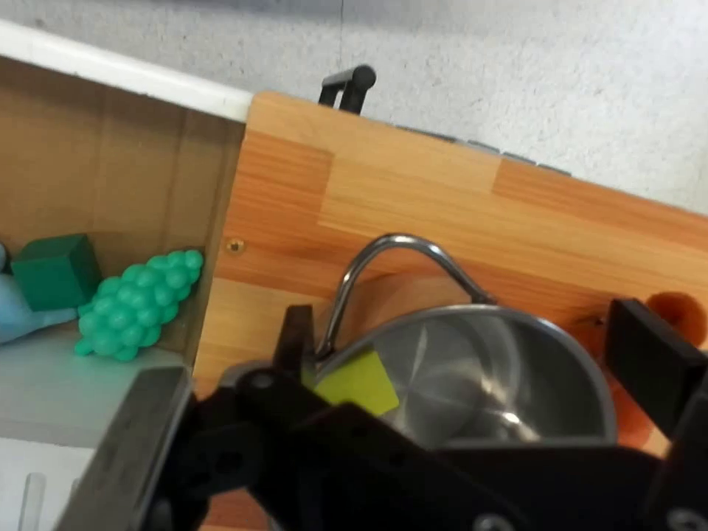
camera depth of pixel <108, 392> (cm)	28.0
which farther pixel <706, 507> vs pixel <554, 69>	pixel <554, 69>
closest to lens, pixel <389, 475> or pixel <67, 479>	pixel <389, 475>
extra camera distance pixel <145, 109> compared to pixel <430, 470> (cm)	20.5
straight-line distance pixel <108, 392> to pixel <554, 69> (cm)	77.3
